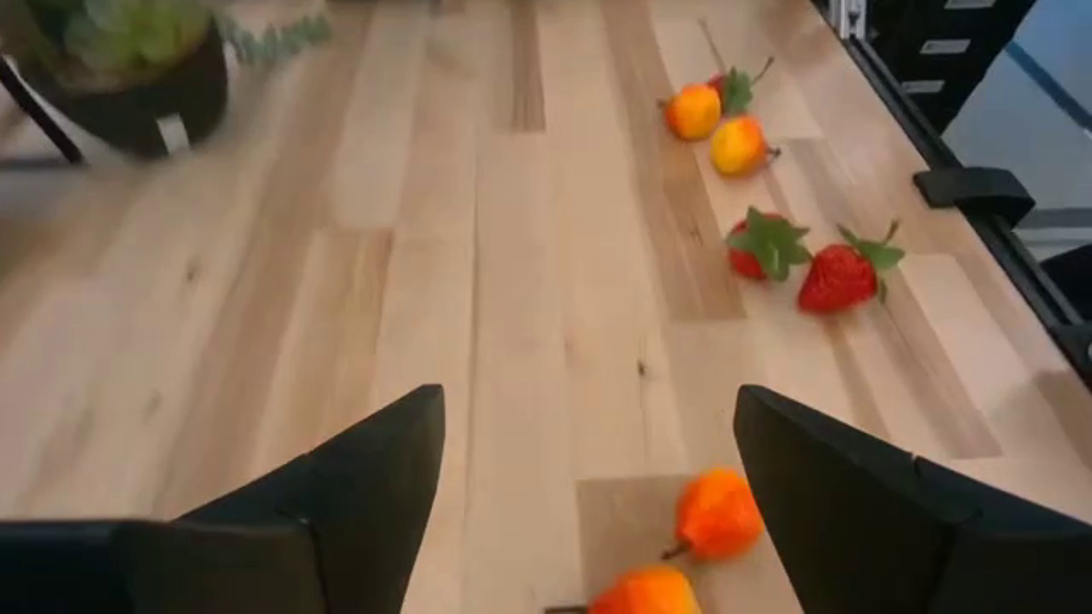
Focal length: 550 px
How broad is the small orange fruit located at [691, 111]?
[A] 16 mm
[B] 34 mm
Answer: B
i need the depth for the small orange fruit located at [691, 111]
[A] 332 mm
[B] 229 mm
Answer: A
